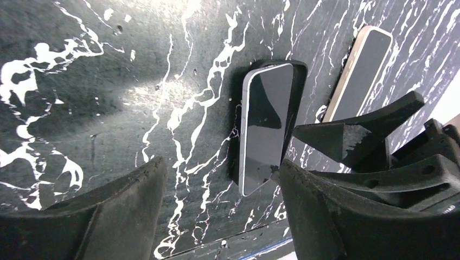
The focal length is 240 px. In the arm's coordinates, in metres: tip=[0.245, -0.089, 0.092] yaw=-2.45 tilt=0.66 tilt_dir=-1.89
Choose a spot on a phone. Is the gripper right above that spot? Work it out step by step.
Phone: at (267, 82)
Where the gripper would land: (175, 114)
Gap right in the image ~ 0.087 m
Gap up in the image ~ 0.017 m
Image right, in the arm's axes = (cos(yaw), sin(yaw)) = (cos(-2.45), sin(-2.45)) = (-0.770, -0.638)
Image up, in the arm's axes = (-sin(yaw), cos(yaw)) = (0.638, -0.770)
Move = gap right * image right + gap up * image up = 0.087 * (-0.770, -0.638) + 0.017 * (0.638, -0.770) = (-0.056, -0.069) m
New position = tip + move = (0.245, -0.089) + (-0.056, -0.069) = (0.189, -0.158) m
Distance to move = sqrt((-0.056)**2 + (-0.069)**2) = 0.089 m
Lined up (within 0.02 m)? 0.089 >= 0.02, so no
